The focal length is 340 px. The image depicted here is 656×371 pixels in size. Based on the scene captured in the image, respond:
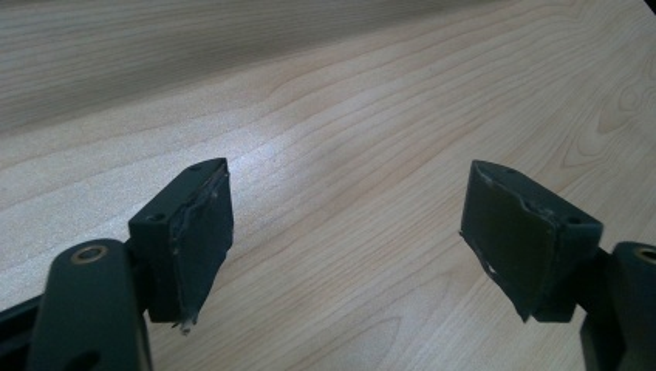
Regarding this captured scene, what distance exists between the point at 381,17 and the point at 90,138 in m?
0.182

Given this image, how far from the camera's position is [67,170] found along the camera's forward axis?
124mm

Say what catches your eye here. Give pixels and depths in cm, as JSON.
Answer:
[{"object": "wooden table", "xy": [348, 93], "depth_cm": 18.8}]

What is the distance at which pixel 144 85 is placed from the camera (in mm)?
146

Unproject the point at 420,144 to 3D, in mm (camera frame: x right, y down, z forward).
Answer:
(53, -24, 195)

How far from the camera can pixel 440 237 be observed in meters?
0.178

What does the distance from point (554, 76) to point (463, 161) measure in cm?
15.3

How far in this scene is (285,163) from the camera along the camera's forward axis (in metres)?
0.159

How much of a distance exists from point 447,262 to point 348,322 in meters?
0.064

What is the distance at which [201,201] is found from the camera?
3.35 inches

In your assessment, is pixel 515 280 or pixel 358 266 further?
pixel 358 266

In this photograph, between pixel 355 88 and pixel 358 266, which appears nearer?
pixel 358 266

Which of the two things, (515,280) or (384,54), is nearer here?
(515,280)

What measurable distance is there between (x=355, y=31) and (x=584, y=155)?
0.201 metres

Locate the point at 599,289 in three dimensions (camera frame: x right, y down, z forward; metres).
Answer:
(0.056, 0.022, 0.069)

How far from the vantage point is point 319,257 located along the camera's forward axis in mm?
149

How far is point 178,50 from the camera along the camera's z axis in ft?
0.517

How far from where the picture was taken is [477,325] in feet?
0.552
